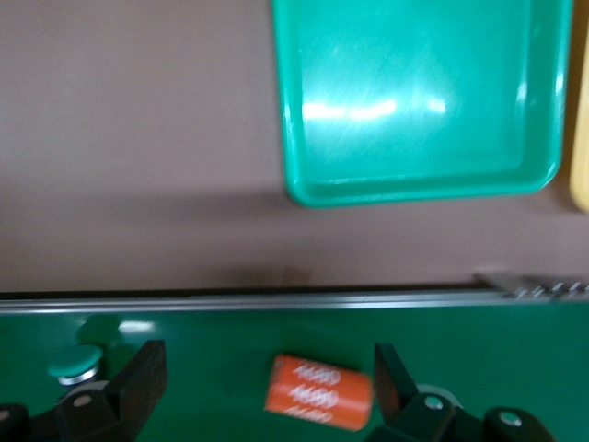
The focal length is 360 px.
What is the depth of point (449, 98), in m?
0.336
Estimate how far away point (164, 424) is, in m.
0.332
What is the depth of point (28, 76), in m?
0.339
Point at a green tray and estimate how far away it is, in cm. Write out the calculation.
Pixel: (414, 98)
Edges: (281, 103), (563, 103)
Size in the image = 563 - 281 = 282 px
Real size ≈ 25.4 cm
Distance from the camera = focal length * real size / size in the image = 360 * 25.4 / 282 = 32.4 cm
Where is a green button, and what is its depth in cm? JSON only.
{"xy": [80, 358], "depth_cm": 31.4}
